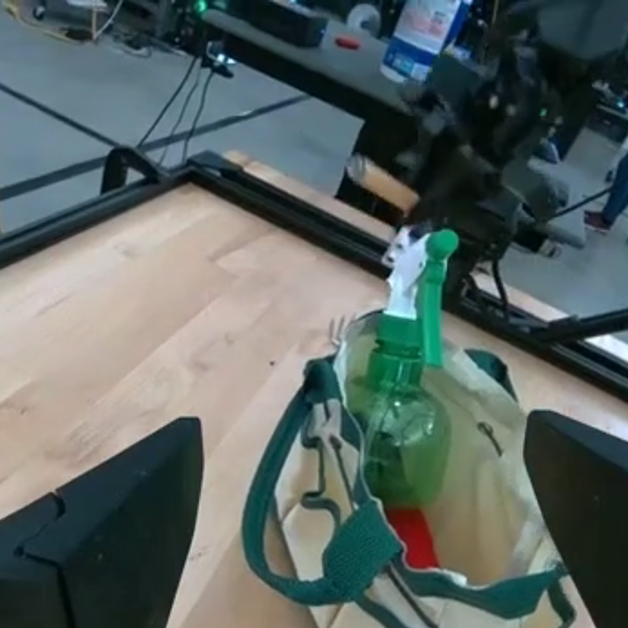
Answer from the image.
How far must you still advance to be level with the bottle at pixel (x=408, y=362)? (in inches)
9.2

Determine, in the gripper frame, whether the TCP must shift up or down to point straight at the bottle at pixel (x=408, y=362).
down

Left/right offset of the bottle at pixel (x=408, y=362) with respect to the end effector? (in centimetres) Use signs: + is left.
-5.1

